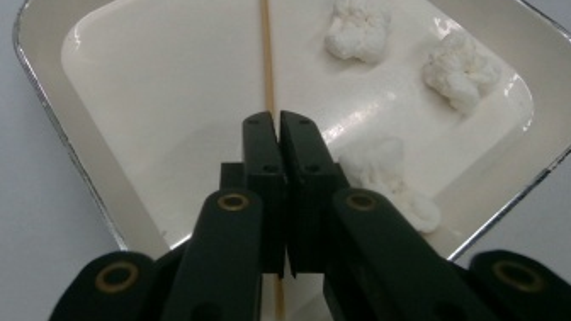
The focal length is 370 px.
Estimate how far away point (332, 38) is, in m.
0.13
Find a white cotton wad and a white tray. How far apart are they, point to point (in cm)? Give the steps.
White cotton wad: pixel (356, 36), depth ≈ 12.8 cm
White tray: pixel (143, 63), depth ≈ 13.5 cm
Gap across the image ≈ 7.6 cm
Depth gap = 13.5 − 12.8 = 0.7 cm
Distance = √(gap across the image² + depth gap²) = √(7.6² + 0.7²) = 7.6 cm
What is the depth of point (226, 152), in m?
0.12
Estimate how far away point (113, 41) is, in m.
0.14
